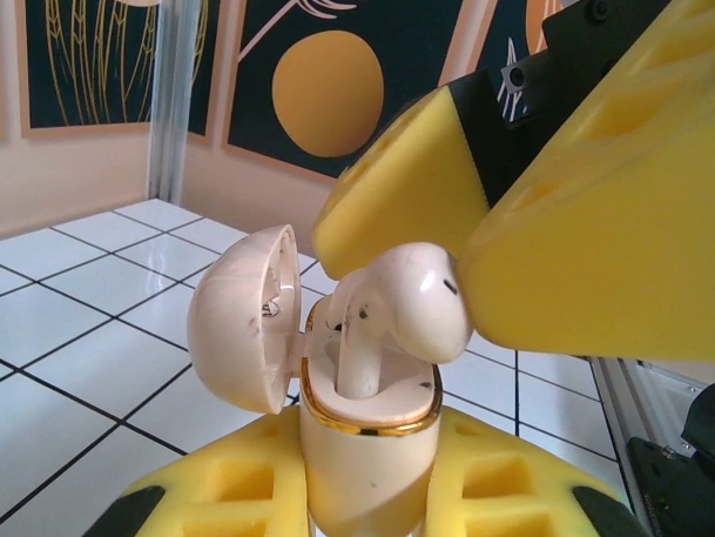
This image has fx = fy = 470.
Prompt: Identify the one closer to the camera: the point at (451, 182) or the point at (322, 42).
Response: the point at (451, 182)

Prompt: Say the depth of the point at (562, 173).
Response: 61 mm

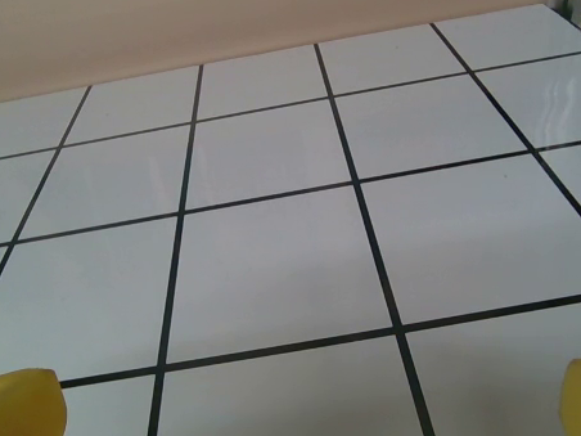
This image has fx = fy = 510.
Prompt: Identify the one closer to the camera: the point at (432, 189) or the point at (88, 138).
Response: the point at (432, 189)

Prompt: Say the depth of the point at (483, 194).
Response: 260 mm

